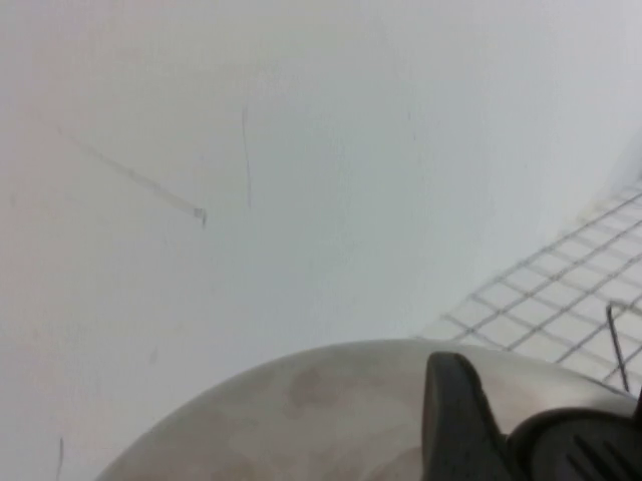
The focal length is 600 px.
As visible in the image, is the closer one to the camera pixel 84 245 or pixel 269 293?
pixel 84 245

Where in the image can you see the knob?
(587,446)

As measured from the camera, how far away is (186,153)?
1.167 feet

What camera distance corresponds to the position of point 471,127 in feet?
1.785

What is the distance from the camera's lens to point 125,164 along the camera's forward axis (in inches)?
13.12

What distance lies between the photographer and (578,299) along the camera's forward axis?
672 mm

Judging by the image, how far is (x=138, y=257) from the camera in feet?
1.178

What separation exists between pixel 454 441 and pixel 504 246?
2.031 ft

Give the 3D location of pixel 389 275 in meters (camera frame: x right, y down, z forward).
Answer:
(0.065, 0.024, 0.541)

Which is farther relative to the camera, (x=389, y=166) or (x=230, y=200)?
(x=389, y=166)

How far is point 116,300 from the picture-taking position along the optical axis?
359 mm

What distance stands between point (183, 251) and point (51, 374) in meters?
0.102

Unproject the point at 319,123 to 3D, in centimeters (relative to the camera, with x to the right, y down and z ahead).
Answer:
(0.2, -8.6, 41.7)

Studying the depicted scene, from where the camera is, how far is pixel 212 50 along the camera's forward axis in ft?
1.119

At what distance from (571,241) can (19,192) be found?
688mm

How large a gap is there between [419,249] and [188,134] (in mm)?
275

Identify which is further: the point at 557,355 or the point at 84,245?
the point at 557,355

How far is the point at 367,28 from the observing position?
0.415 meters
